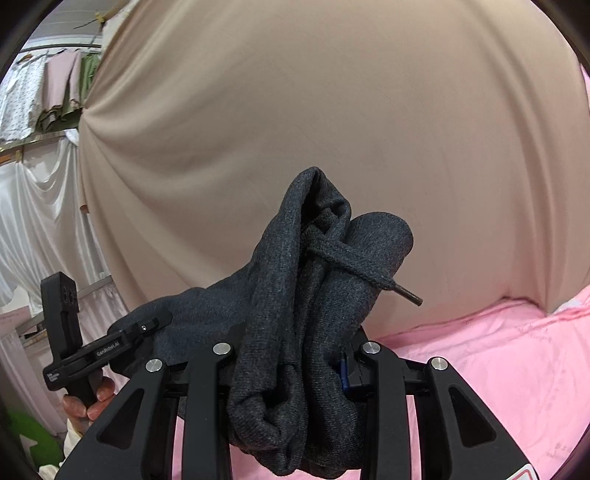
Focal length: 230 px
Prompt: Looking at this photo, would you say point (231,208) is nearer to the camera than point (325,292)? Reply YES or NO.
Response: NO

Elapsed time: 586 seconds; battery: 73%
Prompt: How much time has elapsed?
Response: 586 seconds

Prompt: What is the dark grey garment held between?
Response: The black gripper's jaws

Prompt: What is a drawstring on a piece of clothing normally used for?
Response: It is used to tighten or loosen the clothing.

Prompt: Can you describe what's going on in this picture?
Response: A black gripper is holding up a bundled dark grey garment with a drawstring hanging from it. Behind it are a large beige cloth and some pink fabric. On the left, a hand holds a black handle, and clothes hang higher up in the background.

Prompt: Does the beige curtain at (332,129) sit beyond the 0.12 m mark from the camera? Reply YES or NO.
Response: YES

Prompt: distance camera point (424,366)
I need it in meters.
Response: 0.073

